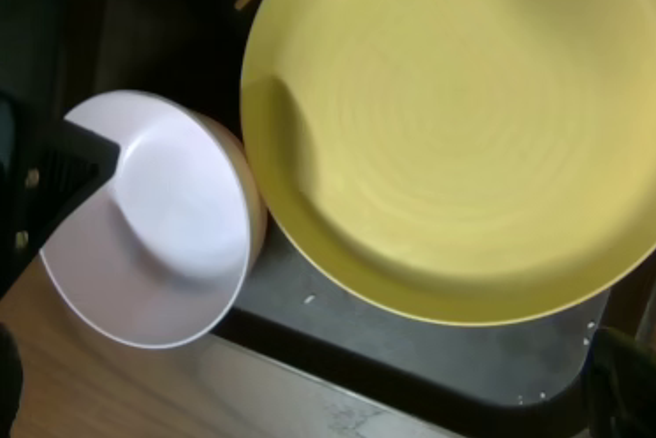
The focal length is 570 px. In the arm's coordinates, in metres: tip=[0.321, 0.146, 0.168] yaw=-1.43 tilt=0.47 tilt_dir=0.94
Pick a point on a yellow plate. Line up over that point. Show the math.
Yellow plate: pixel (481, 83)
Going straight down, the gripper lands at: (427, 209)
Gap right in the picture ≈ 0.020 m
Gap up in the picture ≈ 0.056 m
Picture right, in the arm's axes = (cos(yaw), sin(yaw)) = (cos(-1.43), sin(-1.43)) = (0.140, -0.990)
Picture up, in the arm's axes = (-sin(yaw), cos(yaw)) = (0.990, 0.140)
Move = gap right × picture right + gap up × picture up = 0.020 × (0.140, -0.990) + 0.056 × (0.990, 0.140) = (0.058, -0.012) m
Target = tip + move = (0.321, 0.146) + (0.058, -0.012) = (0.379, 0.134) m
Distance to move = √(0.058² + (-0.012)²) = 0.059 m
Lined up already (within 0.02 m)? 0.059 ≥ 0.02, so no
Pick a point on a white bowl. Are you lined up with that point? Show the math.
White bowl: pixel (148, 255)
Going straight down, the gripper lands at: (427, 209)
Gap right in the picture ≈ -0.149 m
Gap up in the picture ≈ -0.037 m
Picture right, in the arm's axes = (cos(yaw), sin(yaw)) = (cos(-1.43), sin(-1.43)) = (0.140, -0.990)
Picture up, in the arm's axes = (-sin(yaw), cos(yaw)) = (0.990, 0.140)
Move = gap right × picture right + gap up × picture up = -0.149 × (0.140, -0.990) + (-0.037) × (0.990, 0.140) = (-0.057, 0.142) m
Target = tip + move = (0.321, 0.146) + (-0.057, 0.142) = (0.264, 0.288) m
Distance to move = √((-0.057)² + 0.142²) = 0.153 m
Lined up (within 0.02 m)? 0.153 ≥ 0.02, so no
